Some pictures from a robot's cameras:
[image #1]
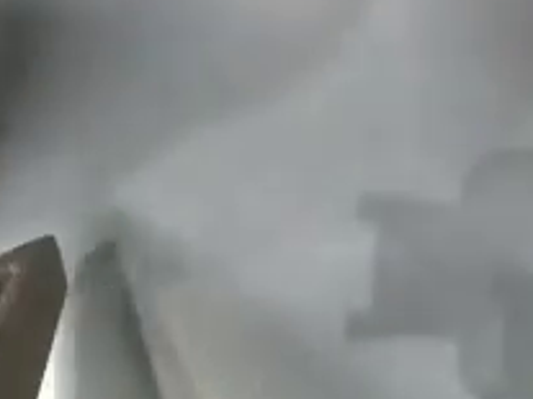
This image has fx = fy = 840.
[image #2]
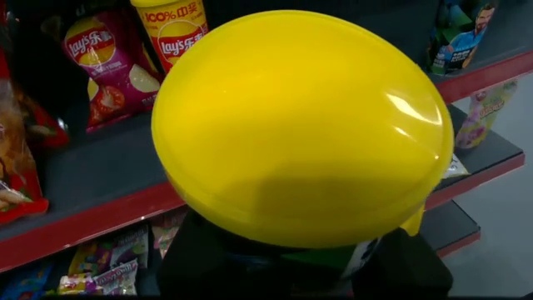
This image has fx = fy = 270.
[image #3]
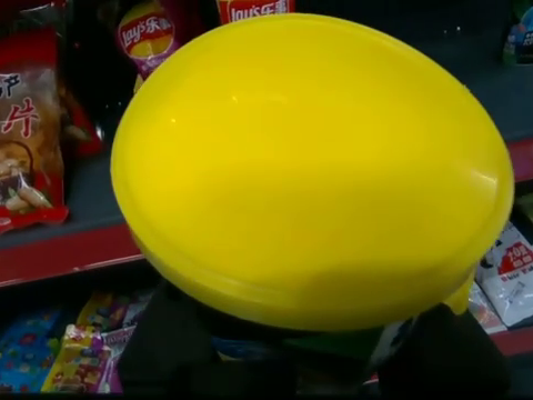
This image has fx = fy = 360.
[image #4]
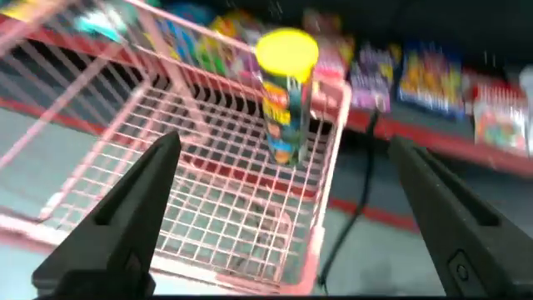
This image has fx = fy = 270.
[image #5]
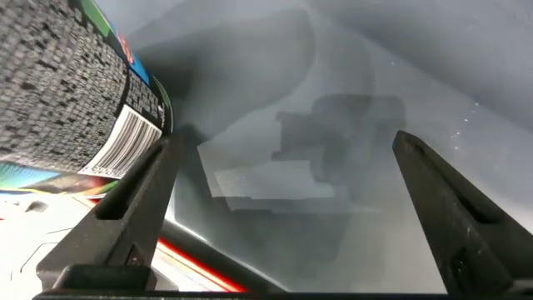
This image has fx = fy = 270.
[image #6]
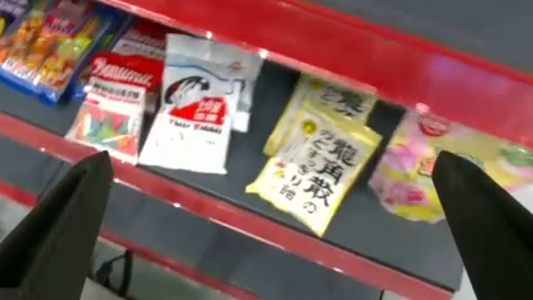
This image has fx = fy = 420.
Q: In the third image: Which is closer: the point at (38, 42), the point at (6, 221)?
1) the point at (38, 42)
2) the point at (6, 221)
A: 2)
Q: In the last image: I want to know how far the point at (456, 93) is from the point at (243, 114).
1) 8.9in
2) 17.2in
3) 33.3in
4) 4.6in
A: 2)
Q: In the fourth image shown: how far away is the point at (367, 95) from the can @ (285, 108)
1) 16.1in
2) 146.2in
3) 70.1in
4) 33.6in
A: 1)
